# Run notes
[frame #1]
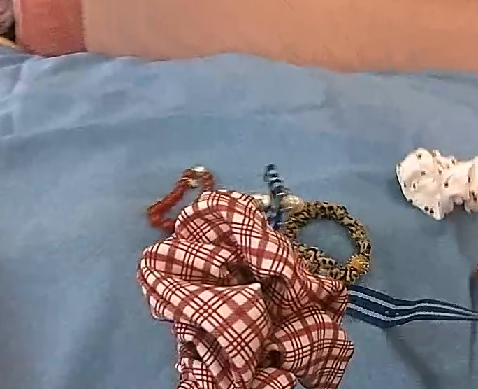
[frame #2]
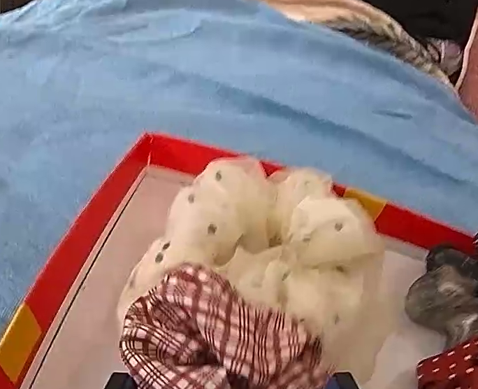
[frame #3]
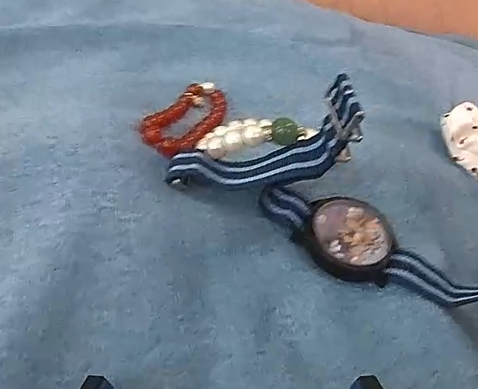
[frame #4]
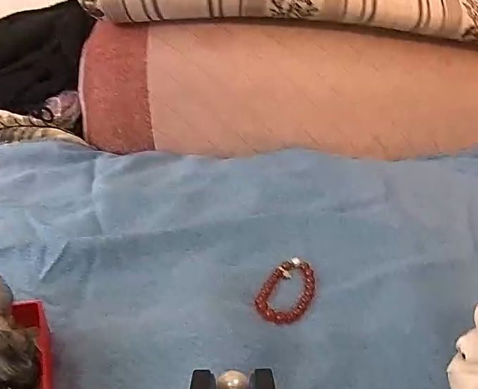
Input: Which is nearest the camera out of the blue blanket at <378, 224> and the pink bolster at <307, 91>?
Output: The blue blanket.
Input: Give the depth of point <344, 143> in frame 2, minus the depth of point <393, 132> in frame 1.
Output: -6.7 centimetres.
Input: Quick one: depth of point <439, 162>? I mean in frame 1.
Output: About 31.0 centimetres.
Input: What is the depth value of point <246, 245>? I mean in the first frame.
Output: About 10.6 centimetres.
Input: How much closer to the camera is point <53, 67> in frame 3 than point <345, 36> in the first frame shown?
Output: 32.3 centimetres.
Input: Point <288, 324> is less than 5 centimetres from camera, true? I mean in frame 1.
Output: No.
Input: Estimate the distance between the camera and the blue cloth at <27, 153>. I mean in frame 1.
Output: About 30.4 centimetres.
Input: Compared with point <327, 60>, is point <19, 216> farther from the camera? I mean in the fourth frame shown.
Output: No.
